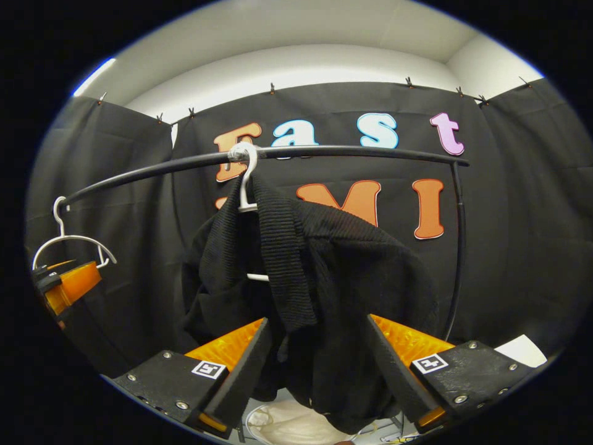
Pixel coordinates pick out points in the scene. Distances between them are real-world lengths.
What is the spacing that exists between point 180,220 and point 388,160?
122.5cm

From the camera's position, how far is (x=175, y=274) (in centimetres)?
93.6

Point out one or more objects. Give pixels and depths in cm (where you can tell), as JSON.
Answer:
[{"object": "black rail", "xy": [348, 151], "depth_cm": 26.8}, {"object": "white hanger", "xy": [252, 157]}]

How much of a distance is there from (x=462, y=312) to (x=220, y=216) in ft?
4.512

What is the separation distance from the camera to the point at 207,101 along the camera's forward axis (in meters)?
1.028

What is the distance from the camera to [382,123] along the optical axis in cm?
80.6

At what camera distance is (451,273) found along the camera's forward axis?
77.9 cm

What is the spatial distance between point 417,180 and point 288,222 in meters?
0.878

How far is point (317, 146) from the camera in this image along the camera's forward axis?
261 mm

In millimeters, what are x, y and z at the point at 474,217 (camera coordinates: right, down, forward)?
(939, -33, 726)

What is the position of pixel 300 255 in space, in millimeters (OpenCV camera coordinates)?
(3, 34, 174)

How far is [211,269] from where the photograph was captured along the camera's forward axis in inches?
9.94

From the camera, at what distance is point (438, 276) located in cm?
80.0

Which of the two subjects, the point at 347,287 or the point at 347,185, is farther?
the point at 347,185

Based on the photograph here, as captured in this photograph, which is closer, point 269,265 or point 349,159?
point 269,265

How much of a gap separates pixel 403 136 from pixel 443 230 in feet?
1.875

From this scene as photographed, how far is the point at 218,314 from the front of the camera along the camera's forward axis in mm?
247

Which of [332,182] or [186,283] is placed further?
[332,182]
